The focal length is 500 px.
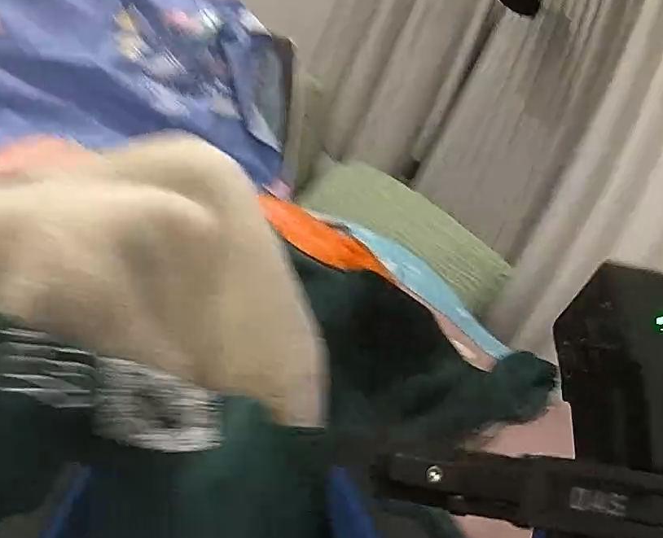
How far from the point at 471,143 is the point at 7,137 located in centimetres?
115.5

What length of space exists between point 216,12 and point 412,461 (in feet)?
4.130

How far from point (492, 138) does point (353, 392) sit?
113.9 cm

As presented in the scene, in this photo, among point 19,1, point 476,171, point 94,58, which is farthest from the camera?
point 476,171

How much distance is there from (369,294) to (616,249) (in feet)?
3.376

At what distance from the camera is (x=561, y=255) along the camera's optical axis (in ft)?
4.061

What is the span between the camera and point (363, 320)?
40.4 centimetres

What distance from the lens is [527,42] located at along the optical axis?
1219 millimetres

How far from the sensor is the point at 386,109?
154.2 cm

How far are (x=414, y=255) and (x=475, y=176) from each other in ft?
1.320

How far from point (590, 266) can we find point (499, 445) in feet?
2.982

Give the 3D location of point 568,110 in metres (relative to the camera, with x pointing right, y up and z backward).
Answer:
(0.638, 0.427, -1.172)

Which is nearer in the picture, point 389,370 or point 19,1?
point 389,370

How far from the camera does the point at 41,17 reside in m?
0.809

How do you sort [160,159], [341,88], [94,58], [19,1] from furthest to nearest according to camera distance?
[341,88]
[94,58]
[19,1]
[160,159]

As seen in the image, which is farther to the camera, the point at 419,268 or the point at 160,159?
the point at 419,268

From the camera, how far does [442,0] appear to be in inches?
54.75

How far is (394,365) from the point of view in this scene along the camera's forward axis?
16.87 inches

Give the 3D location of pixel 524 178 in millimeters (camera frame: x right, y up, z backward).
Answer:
(525, 252, -1267)

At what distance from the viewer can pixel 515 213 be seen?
1.286m

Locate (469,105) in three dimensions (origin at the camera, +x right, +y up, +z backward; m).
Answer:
(0.415, 0.477, -1.372)

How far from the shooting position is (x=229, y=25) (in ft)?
3.779

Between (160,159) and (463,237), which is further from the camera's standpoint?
(463,237)
